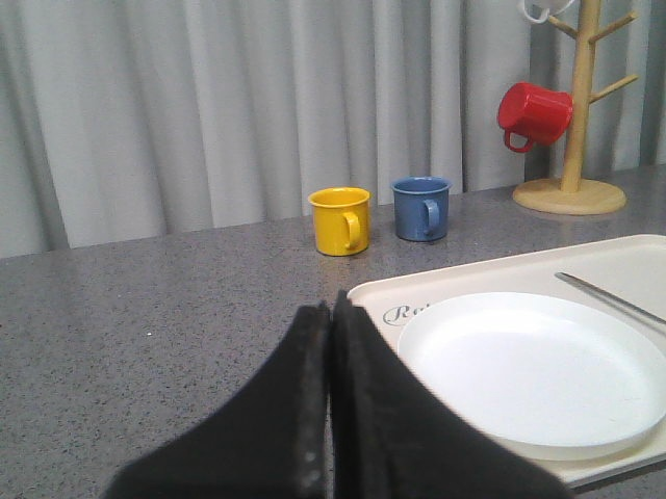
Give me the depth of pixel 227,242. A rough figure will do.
71 centimetres from the camera.

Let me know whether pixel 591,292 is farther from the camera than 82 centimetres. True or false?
false

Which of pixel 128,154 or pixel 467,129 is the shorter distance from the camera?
Pixel 128,154 is the nearer one.

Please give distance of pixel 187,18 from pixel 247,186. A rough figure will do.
I get 24 centimetres.

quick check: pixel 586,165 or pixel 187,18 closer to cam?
Pixel 187,18 is the nearer one.

